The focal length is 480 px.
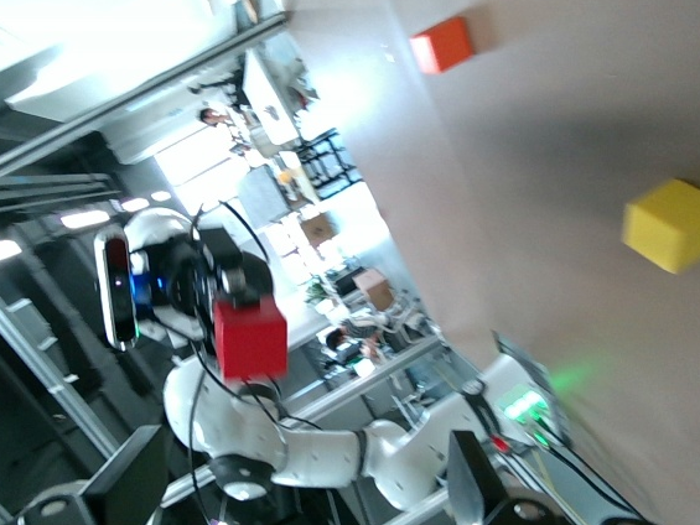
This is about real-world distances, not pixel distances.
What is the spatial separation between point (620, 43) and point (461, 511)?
15.65 inches

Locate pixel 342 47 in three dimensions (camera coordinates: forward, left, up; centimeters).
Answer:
(101.3, 1.6, 45.4)

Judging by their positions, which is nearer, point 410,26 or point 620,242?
point 620,242

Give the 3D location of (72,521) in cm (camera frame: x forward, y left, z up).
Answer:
(10.1, 6.0, -5.6)

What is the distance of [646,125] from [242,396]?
624 millimetres

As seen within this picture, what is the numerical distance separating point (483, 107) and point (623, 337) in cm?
34.4

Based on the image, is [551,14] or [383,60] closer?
[551,14]

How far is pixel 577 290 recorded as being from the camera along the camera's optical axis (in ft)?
2.135

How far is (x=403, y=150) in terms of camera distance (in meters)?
1.010

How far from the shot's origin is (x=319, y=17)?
105.4 cm

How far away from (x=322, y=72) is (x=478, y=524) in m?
1.294

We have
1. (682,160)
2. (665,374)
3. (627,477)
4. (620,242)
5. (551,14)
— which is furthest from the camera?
(627,477)

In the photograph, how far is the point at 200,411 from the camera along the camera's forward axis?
696 mm

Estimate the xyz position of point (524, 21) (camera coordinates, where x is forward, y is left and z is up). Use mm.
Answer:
(470, -171, 236)

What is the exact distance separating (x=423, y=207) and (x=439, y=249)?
0.117 m

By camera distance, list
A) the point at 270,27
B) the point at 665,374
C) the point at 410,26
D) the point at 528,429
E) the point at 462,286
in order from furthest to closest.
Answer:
the point at 270,27, the point at 462,286, the point at 528,429, the point at 410,26, the point at 665,374

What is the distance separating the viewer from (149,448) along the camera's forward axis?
135 millimetres

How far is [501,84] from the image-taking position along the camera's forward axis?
0.564 meters

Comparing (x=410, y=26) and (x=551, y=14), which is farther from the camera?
(x=410, y=26)

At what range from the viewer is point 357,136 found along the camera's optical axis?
4.272 feet

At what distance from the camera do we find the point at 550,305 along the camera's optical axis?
0.752 meters

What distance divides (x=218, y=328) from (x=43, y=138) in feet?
3.893

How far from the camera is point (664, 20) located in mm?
339
